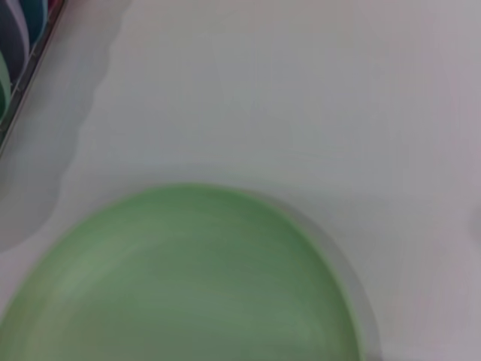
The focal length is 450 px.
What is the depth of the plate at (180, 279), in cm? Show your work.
True span: about 17.7 cm
Opposite edges: (32, 273), (332, 273)
Span in pixels = 332 - 32 = 300 px
Depth = focal length * true span / span in pixels = 450 * 17.7 / 300 = 26.6 cm
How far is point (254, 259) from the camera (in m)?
0.25
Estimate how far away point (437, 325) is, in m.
0.22
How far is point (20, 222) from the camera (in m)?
0.31
